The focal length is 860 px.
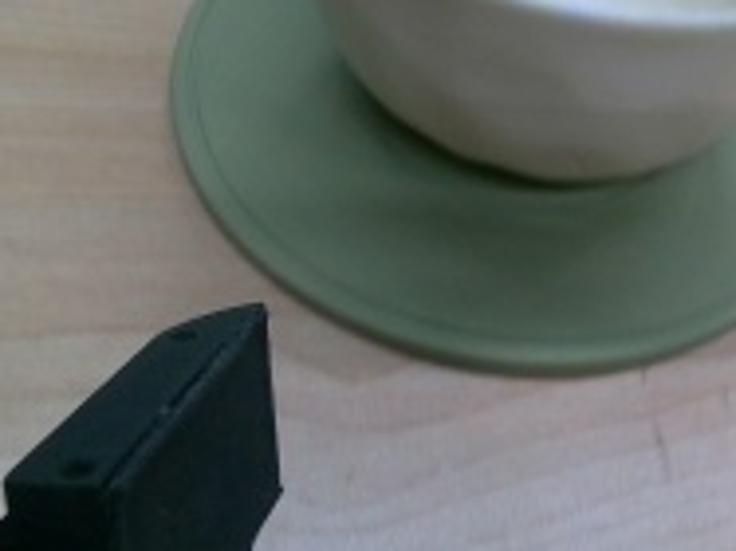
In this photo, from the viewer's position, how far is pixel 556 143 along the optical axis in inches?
6.00

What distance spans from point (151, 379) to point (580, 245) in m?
0.114

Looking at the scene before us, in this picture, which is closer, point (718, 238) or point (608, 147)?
point (608, 147)

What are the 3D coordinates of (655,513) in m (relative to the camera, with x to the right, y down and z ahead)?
(0.052, 0.043, 0.147)

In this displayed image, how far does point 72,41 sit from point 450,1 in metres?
0.120

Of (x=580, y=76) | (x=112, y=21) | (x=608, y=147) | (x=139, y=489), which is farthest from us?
(x=112, y=21)

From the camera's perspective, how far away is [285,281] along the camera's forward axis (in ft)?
0.566

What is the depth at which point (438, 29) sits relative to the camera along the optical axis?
13.4 cm

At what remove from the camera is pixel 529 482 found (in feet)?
0.496

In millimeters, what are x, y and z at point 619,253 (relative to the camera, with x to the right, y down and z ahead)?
(53, -5, 175)

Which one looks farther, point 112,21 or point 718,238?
point 112,21

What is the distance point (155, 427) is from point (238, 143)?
0.123m

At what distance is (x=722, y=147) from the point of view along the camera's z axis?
19.2 centimetres

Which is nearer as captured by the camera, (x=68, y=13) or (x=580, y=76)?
(x=580, y=76)

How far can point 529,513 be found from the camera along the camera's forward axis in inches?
5.83

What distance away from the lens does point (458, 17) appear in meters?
0.128

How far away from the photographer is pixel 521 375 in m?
0.163

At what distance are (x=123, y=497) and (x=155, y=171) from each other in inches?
5.23

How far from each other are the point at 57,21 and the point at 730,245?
0.165 m

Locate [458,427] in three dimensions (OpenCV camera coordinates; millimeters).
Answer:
(17, 28, 158)

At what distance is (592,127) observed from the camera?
0.473ft

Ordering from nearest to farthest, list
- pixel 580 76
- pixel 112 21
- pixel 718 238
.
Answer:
pixel 580 76 < pixel 718 238 < pixel 112 21

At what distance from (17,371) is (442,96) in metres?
0.091
